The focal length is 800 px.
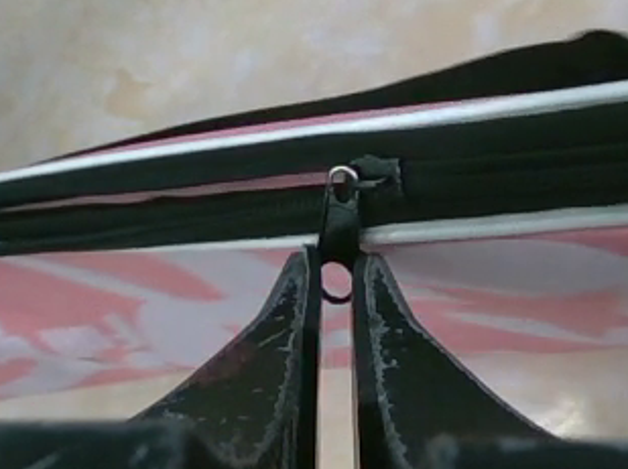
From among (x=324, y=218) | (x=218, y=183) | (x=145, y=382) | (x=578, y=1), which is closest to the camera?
(x=324, y=218)

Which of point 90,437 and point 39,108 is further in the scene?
point 39,108

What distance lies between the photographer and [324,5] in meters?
0.426

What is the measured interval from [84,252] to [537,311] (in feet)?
0.402

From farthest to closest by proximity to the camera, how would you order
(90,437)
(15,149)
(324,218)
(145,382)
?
(15,149), (145,382), (324,218), (90,437)

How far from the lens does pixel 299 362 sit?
96 millimetres

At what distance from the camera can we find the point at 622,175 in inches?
5.92

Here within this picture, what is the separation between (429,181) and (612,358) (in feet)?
0.638

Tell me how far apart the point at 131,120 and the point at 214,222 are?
29.4cm

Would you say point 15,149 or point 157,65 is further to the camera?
point 15,149

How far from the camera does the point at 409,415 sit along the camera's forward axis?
3.11 inches

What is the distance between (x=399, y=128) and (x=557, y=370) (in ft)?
0.663

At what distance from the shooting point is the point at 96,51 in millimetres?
490

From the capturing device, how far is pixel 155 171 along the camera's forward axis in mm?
191

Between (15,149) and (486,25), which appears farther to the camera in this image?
(15,149)

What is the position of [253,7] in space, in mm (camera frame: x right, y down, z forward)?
(-35, -130, 447)

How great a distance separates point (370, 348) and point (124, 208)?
119mm

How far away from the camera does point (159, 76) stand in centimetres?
46.3

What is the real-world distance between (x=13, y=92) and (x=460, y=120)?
0.425 meters

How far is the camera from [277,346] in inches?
3.92

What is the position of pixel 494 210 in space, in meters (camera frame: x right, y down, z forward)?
(0.036, -0.005, 0.158)

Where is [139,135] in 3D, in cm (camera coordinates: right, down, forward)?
(-9.9, -5.7, 45.7)

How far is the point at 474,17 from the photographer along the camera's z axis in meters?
0.384
